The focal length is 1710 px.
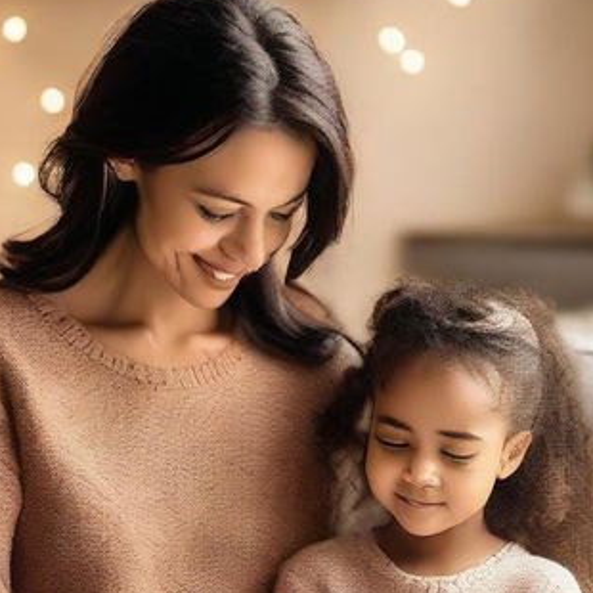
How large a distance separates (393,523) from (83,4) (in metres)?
2.79

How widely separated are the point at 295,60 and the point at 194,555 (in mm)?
460

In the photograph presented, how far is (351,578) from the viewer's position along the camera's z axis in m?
1.53

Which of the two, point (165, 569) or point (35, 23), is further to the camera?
point (35, 23)

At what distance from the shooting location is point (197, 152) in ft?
4.89

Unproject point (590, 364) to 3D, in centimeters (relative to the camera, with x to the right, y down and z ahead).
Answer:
(30, 7, 175)

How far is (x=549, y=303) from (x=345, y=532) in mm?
308

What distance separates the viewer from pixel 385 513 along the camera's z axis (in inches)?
66.1

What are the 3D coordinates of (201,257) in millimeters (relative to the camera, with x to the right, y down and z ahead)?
(-84, -35, 1528)

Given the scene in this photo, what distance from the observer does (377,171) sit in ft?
13.4

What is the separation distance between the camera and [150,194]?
154cm

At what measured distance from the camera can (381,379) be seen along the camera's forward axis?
1507 millimetres

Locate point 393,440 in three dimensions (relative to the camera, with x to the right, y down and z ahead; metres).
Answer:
(0.08, 0.12, 1.48)

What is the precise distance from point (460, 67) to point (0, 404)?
2677 mm

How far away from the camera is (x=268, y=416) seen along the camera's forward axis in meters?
1.63

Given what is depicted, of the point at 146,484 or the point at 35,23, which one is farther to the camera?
the point at 35,23

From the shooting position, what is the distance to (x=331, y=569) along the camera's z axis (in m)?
1.54

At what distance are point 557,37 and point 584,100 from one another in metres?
0.16

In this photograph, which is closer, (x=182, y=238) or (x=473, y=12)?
(x=182, y=238)

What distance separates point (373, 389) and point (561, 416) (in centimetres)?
18

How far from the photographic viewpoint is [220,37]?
1496mm
